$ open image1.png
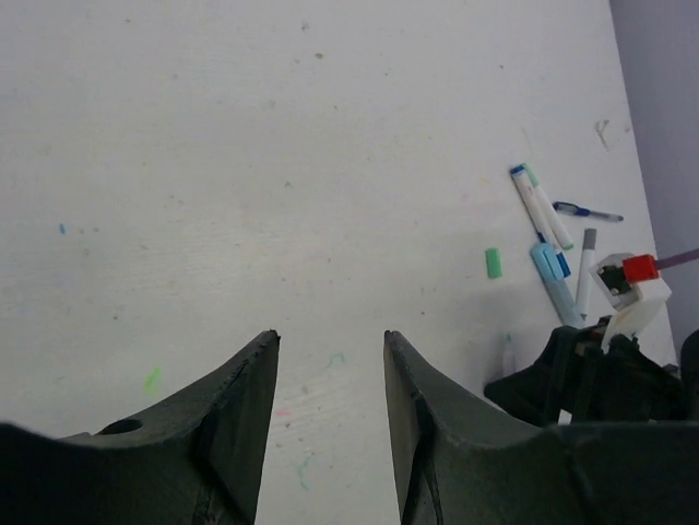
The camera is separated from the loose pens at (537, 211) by 48.7 cm.
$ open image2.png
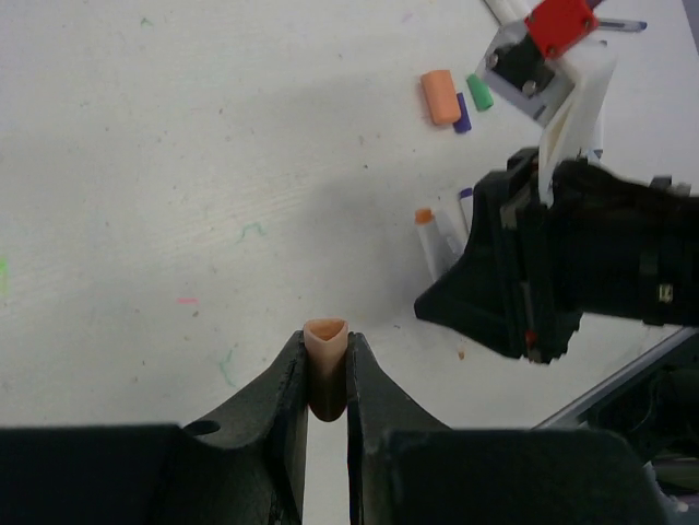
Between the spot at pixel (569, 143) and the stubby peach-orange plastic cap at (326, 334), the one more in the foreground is the stubby peach-orange plastic cap at (326, 334).
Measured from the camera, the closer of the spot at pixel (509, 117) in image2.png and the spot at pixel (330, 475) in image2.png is the spot at pixel (330, 475) in image2.png.
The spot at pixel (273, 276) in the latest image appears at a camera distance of 28.6 cm.
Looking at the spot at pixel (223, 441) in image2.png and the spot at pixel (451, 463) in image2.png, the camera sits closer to the spot at pixel (451, 463) in image2.png.
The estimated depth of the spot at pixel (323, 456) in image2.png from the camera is 28.8 cm.
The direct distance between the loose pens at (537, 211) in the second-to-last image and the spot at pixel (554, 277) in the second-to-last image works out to 7.7 cm.
